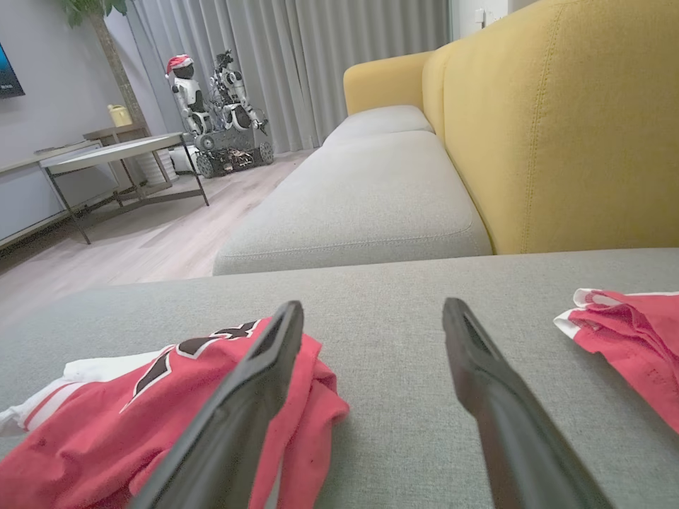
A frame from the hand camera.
<question>distance from camera to the jersey at 147,418? [cm] Roughly is fine. Just the number.</question>
<answer>21</answer>
<question>Which one is more in the foreground, the point at 431,207 or the point at 298,196?</question>
<answer>point at 431,207</answer>
<question>I need to know: is the point at 483,406 over 3 centimeters from the camera? (Y/N)</question>
<answer>Y</answer>
<question>Which lies at the greater depth: the point at 566,422 or the point at 229,60?</question>
<answer>point at 229,60</answer>
<question>Along the viewing direction, how far away is the point at 267,140? [cm] Roughly is fine. Just the number.</question>
<answer>352</answer>
<question>Report the depth value at the point at 30,346. [cm] Roughly is fine. Just the number.</question>
<answer>46</answer>
